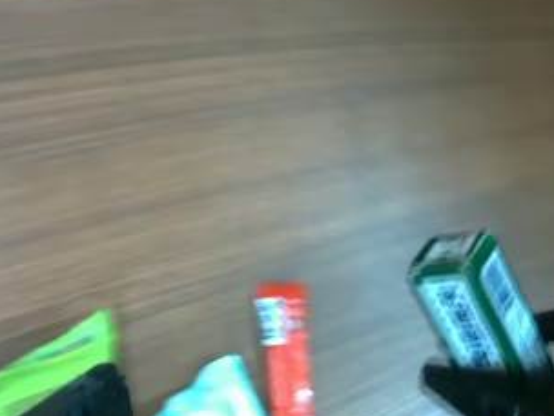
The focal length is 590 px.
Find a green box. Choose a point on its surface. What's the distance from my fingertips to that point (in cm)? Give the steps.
Where the fingertips would meet: at (340, 395), depth ≈ 9.5 cm
Green box: at (463, 285), depth ≈ 24.1 cm
Ahead = object depth - fingertip depth = 24.1 - 9.5 = 14.6 cm
Right of the fingertips ≈ 4.9 cm
Down from the fingertips ≈ 0.7 cm
Straight-line distance = sqrt(ahead^2 + right^2 + down^2) = sqrt(14.6^2 + 4.9^2 + 0.7^2) = 15.4 cm
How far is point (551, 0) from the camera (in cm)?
64.9
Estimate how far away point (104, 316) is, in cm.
35.2
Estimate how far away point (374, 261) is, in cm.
48.3
